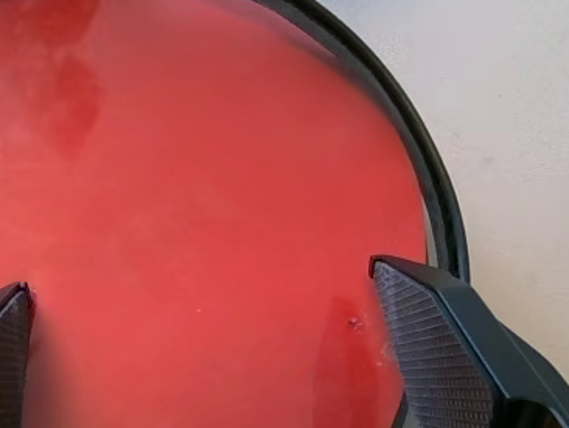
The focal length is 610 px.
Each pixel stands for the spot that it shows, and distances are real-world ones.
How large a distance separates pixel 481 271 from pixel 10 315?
110mm

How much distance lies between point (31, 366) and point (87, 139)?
0.051 meters

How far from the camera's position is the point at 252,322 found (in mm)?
124

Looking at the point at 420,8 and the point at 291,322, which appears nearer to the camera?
the point at 291,322

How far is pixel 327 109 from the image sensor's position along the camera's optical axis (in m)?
0.154

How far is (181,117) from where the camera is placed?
14.1 centimetres

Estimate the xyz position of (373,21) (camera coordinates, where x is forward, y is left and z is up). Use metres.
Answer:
(0.178, -0.024, 0.053)

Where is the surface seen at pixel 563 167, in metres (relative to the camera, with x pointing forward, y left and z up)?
(0.172, -0.073, 0.012)

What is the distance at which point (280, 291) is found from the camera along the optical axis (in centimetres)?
12.8

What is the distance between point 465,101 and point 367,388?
3.44 inches

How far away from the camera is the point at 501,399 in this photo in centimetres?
8.2

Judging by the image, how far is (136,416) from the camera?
0.365 ft

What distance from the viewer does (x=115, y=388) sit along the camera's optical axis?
0.113 metres

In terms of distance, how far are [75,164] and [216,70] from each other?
0.041 m

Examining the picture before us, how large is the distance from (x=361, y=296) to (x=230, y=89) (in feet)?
0.188

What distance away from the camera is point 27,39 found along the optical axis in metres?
0.141

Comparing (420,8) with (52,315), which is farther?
(420,8)

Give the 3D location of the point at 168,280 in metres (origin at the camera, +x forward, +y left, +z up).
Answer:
(0.124, 0.024, -0.014)

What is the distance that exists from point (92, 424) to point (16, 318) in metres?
0.024

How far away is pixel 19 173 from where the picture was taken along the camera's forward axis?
4.98 inches
